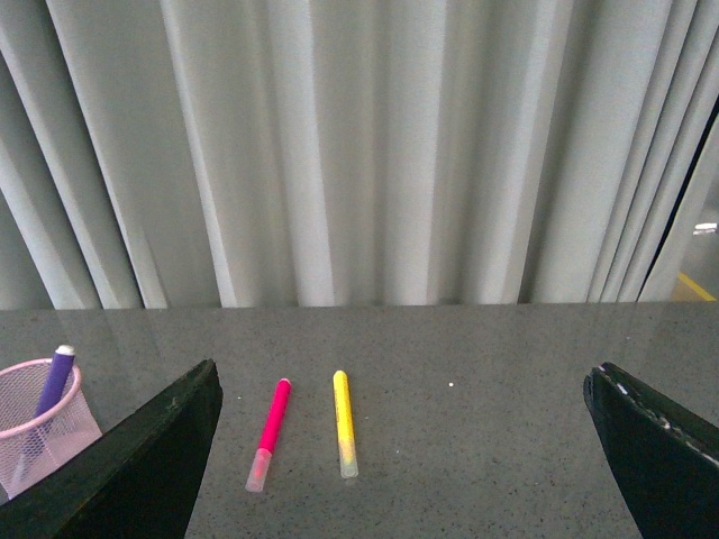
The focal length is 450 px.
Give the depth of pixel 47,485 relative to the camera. 6.3 centimeters
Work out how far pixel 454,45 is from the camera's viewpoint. 48.8 centimeters
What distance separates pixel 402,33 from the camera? 50.8 centimeters
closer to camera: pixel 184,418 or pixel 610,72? pixel 184,418
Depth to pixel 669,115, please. 51.5 centimeters
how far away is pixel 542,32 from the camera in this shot 47.5 centimeters
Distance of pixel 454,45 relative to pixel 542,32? 9.3 centimeters
